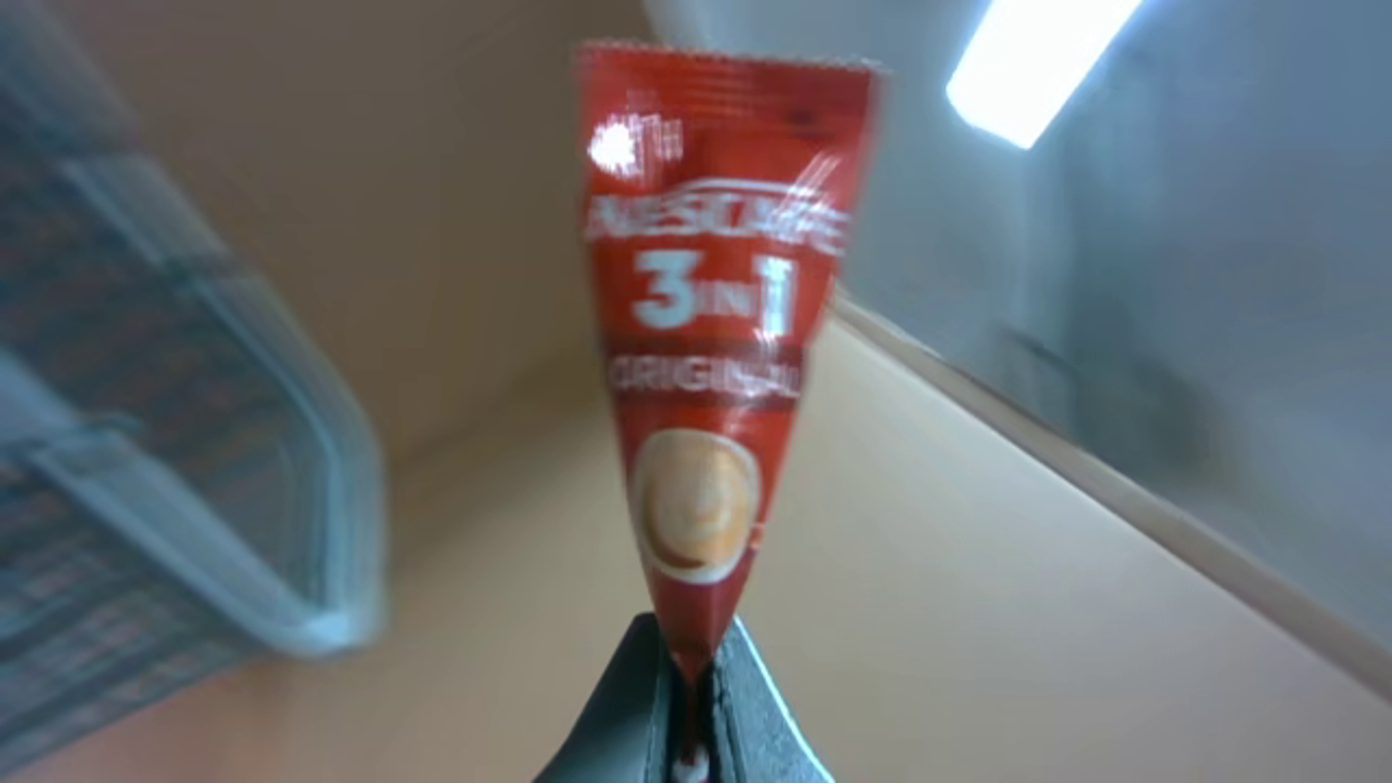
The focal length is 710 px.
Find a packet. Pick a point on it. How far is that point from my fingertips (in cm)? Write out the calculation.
Where the fingertips would meet: pixel (687, 648), depth ≈ 9.5 cm
Packet: pixel (723, 138), depth ≈ 7.8 cm
Ahead = object depth - fingertip depth = 7.8 - 9.5 = -1.7 cm
Right of the fingertips ≈ 0.4 cm
Down from the fingertips ≈ -6.3 cm
Straight-line distance = √(ahead² + right² + down²) = √((-1.7)² + 0.4² + (-6.3)²) = 6.5 cm
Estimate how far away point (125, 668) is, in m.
0.308
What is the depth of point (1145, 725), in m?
0.468
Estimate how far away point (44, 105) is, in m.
0.420
